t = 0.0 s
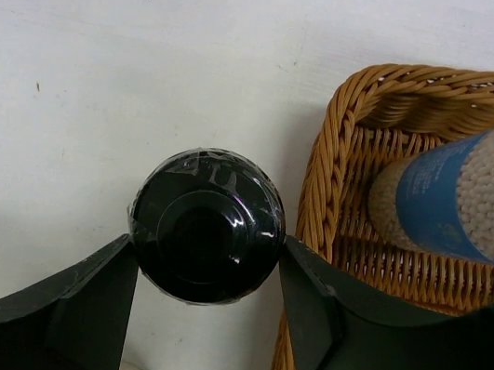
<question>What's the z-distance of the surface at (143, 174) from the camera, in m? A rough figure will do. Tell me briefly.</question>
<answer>About 0.24m.</answer>
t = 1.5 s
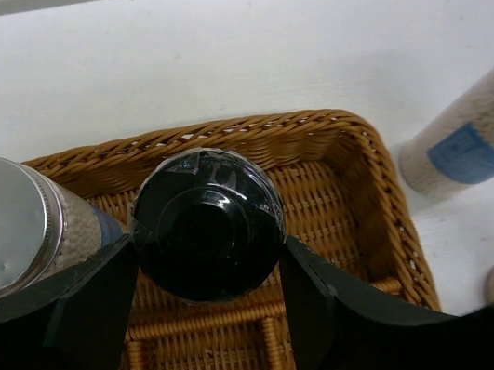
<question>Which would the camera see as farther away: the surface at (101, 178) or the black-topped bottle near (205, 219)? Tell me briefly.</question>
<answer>The farther one is the surface at (101, 178).</answer>
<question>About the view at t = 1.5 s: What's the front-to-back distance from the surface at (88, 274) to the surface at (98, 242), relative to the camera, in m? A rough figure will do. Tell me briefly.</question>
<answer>The surface at (98, 242) is farther by 0.10m.</answer>
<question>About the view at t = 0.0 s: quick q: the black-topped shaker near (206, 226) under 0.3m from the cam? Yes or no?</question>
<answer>yes</answer>
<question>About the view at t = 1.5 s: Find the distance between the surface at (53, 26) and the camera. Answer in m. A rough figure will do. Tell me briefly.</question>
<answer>0.35m or so.</answer>
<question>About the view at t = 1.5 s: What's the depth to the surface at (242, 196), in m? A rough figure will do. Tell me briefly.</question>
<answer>Its depth is about 0.12m.</answer>
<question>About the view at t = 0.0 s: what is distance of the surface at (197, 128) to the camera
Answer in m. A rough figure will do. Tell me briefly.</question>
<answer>It's about 0.25m away.</answer>
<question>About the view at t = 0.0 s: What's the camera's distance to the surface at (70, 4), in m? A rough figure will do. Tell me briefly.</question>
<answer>Its depth is about 0.25m.</answer>
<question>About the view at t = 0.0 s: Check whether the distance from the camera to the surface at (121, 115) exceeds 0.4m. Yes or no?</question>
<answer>no</answer>
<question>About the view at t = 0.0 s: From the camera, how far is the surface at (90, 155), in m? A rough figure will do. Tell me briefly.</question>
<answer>Close to 0.24m.</answer>
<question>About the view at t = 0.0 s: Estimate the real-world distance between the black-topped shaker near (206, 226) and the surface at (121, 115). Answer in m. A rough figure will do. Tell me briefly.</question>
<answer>roughly 0.15m</answer>
